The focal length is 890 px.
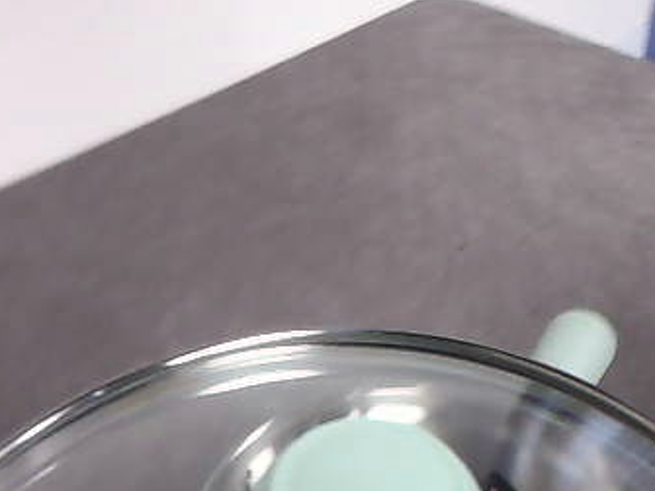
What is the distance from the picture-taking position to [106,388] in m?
0.174

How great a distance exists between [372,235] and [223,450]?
1.525 feet

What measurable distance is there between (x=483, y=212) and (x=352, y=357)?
0.490 meters

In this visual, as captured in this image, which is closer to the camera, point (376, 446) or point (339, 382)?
point (376, 446)

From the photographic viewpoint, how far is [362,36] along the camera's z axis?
34.94 inches

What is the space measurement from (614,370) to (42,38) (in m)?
0.448

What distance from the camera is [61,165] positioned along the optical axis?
0.688 metres

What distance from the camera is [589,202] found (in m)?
0.673

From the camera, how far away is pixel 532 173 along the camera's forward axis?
0.703 m

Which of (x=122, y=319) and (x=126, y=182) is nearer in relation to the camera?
(x=122, y=319)

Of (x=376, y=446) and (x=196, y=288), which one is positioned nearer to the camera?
(x=376, y=446)

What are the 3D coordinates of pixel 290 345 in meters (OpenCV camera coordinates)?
(-0.008, 0.021, 0.185)

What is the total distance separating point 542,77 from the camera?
2.728 feet

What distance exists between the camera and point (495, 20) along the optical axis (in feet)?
3.031

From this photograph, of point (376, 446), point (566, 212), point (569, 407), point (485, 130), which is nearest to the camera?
point (376, 446)

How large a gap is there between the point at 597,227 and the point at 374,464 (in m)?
0.574

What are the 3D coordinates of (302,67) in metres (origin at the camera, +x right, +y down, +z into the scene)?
(-0.023, -0.163, 0.830)

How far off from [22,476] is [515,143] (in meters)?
0.627

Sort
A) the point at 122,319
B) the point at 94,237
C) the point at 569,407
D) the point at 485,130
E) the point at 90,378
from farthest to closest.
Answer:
1. the point at 485,130
2. the point at 94,237
3. the point at 122,319
4. the point at 90,378
5. the point at 569,407

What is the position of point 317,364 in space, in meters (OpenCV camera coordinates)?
(-0.002, 0.025, 0.183)

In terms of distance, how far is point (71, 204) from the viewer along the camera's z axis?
0.649 m

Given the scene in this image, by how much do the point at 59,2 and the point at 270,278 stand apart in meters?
0.246

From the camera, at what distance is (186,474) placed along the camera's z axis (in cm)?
16.8
